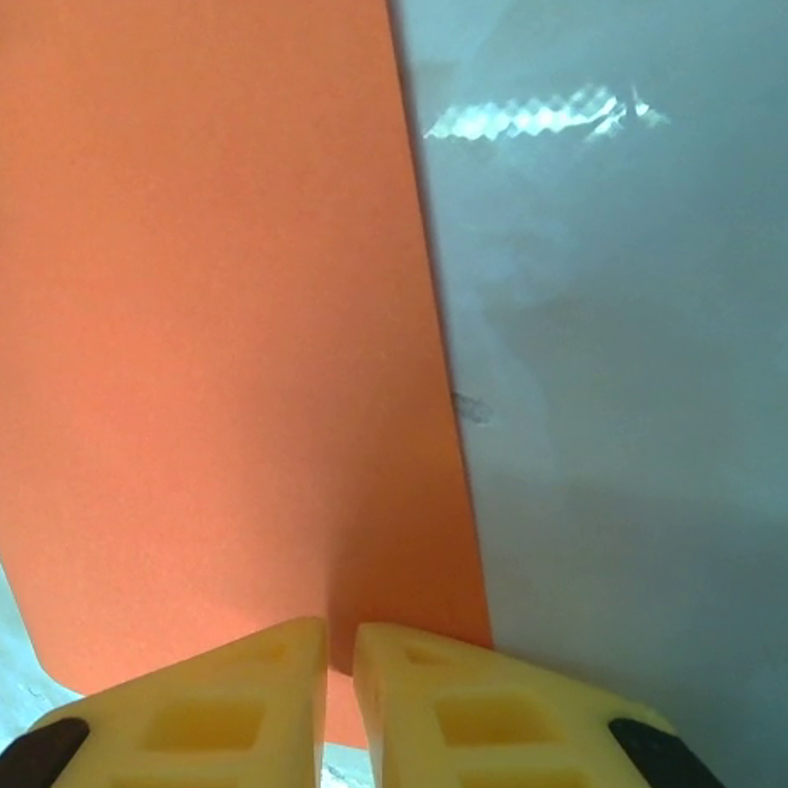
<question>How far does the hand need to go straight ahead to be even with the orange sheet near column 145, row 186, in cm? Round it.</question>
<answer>1 centimetre</answer>
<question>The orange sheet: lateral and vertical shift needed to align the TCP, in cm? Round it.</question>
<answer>2 centimetres left and 6 centimetres up</answer>
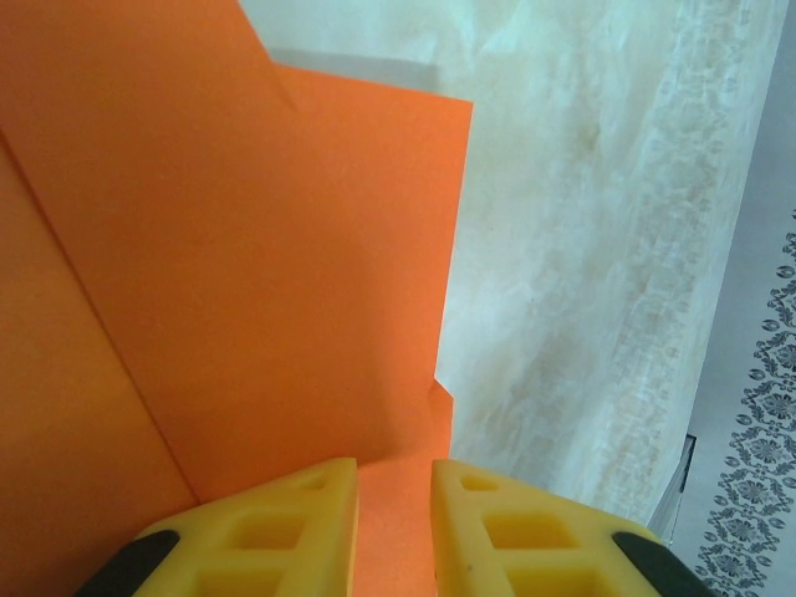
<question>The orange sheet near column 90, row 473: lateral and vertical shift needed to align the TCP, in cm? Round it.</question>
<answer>4 centimetres left and 3 centimetres up</answer>
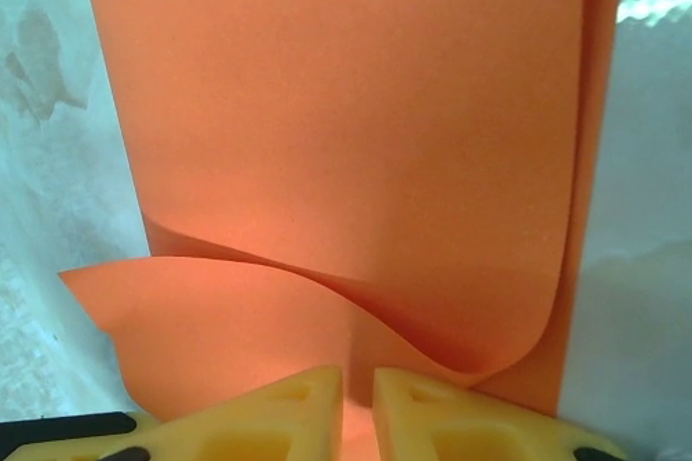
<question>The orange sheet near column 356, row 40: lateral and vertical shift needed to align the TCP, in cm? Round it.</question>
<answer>0 centimetres left and 6 centimetres up</answer>
